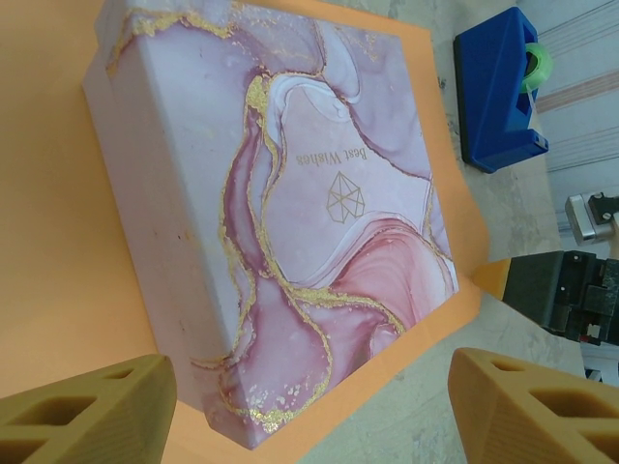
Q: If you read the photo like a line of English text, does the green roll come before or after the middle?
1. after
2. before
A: 1
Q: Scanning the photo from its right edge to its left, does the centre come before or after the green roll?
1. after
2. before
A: 1
